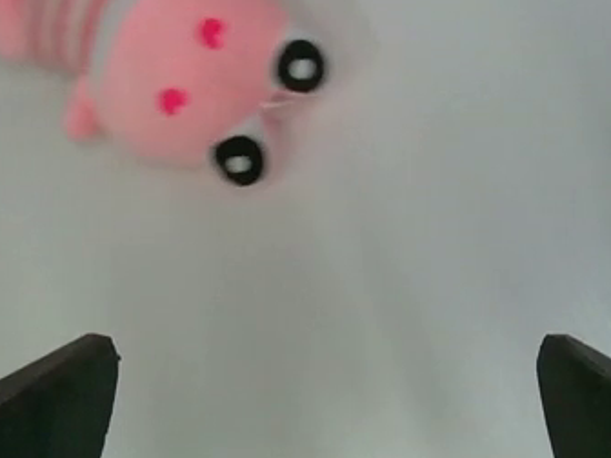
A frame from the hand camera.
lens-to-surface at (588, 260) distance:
34.2 cm.
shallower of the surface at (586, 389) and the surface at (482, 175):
The surface at (586, 389).
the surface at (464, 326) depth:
35.2 cm.
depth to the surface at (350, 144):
38.2 cm.
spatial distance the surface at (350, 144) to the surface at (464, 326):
11.3 cm.
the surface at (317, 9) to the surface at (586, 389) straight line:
32.1 cm.
